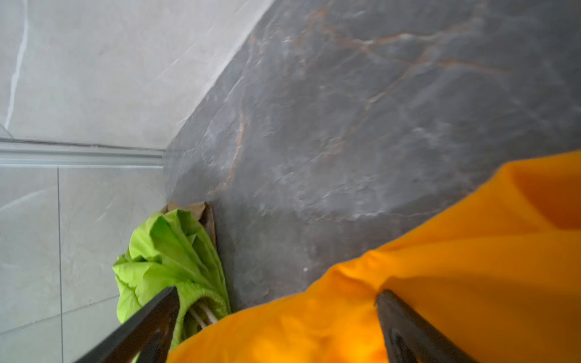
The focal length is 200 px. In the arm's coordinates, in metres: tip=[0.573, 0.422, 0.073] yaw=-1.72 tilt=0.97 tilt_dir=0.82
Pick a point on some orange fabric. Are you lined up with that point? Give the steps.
Orange fabric: pixel (477, 274)
Where the gripper would land, going straight down: (328, 273)
Offset right in the picture ≈ 0.062 m
Offset up in the picture ≈ 0.017 m
Picture right, in the arm's axes = (cos(yaw), sin(yaw)) = (cos(-1.72), sin(-1.72)) = (-0.149, -0.989)
Picture up, in the arm's axes = (-sin(yaw), cos(yaw)) = (0.989, -0.149)
Move = offset right × picture right + offset up × picture up = 0.062 × (-0.149, -0.989) + 0.017 × (0.989, -0.149) = (0.008, -0.064) m
Goal = tip + move = (0.573, 0.422) + (0.008, -0.064) = (0.581, 0.358) m
Distance to move = √(0.008² + (-0.064)²) = 0.064 m
Lined up (within 0.02 m)? 0.064 ≥ 0.02, so no
